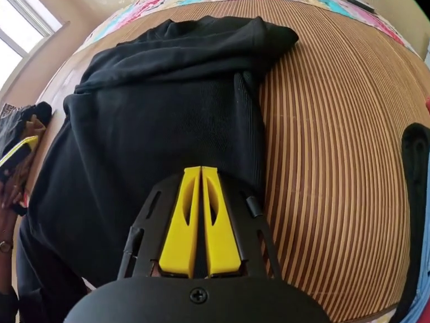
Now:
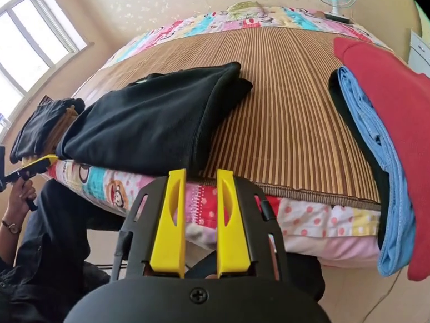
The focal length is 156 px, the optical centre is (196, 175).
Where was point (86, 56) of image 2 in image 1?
[61, 38]
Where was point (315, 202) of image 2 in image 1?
[363, 321]
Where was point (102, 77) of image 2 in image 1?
[75, 63]
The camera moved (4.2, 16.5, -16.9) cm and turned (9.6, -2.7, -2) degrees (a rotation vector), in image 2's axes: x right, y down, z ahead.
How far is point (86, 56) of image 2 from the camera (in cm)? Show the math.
Same point in image 1: (61, 38)
Lens distortion: too large to triangulate
Estimated depth ≈ 136.3 cm
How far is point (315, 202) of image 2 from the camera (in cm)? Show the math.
Same point in image 1: (363, 321)
Lens distortion: too large to triangulate
Estimated depth ≈ 18.7 cm
